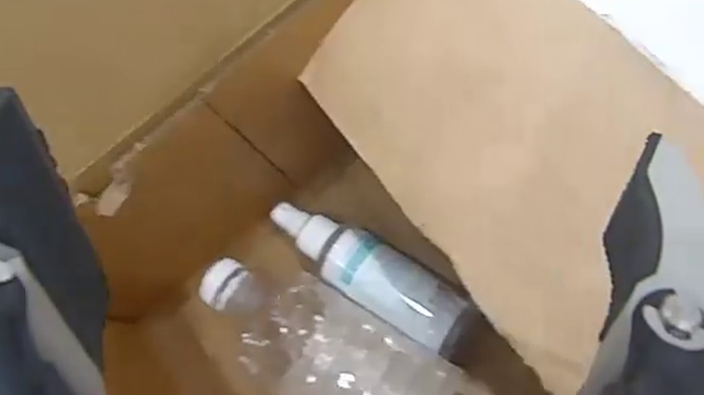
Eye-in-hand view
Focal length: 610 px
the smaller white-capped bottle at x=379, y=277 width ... 4 centimeters
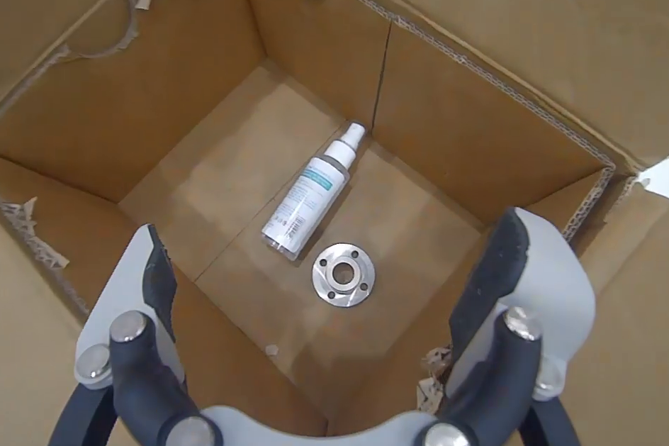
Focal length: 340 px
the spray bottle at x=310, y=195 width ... 4 centimeters
